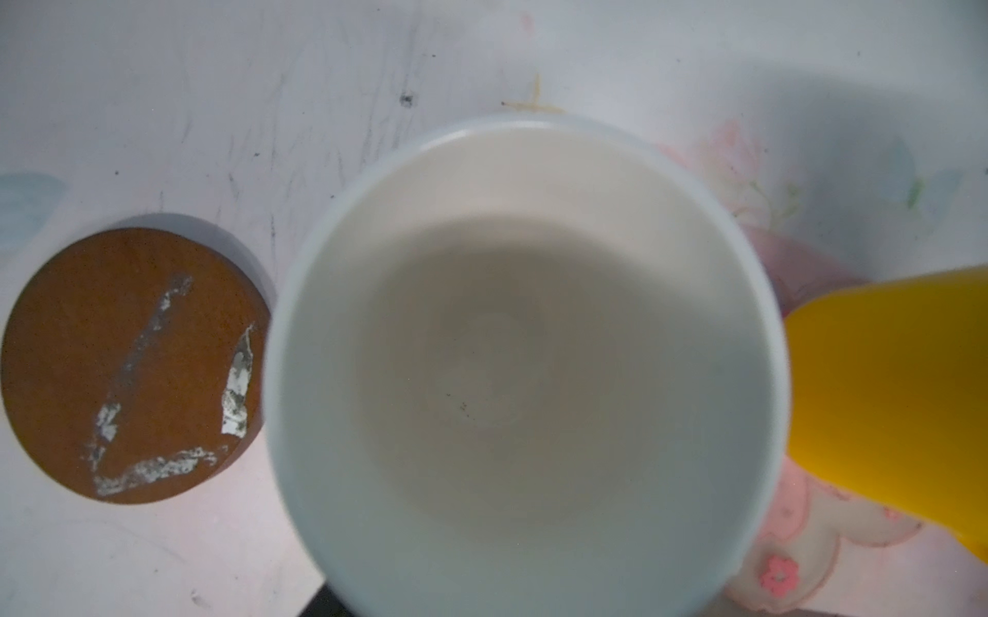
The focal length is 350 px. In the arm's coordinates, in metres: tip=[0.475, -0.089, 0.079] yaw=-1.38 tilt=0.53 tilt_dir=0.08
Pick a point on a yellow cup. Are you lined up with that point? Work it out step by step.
Yellow cup: at (890, 343)
Spot straight below the gripper: (475, 453)
Offset right in the image: about 0.135 m
Offset up in the image: about 0.046 m
Image right, in the arm's axes = (cos(yaw), sin(yaw)) = (cos(-1.38), sin(-1.38)) = (0.190, -0.982)
Image up, in the arm's axes = (-sin(yaw), cos(yaw)) = (0.982, 0.190)
Move = offset right * image right + offset up * image up = 0.135 * (0.190, -0.982) + 0.046 * (0.982, 0.190) = (0.071, -0.124) m
New position = tip + move = (0.475, -0.089) + (0.071, -0.124) = (0.546, -0.213) m
Distance to move = sqrt(0.071^2 + (-0.124)^2) = 0.143 m
Lined up (within 0.02 m)? 0.143 >= 0.02, so no
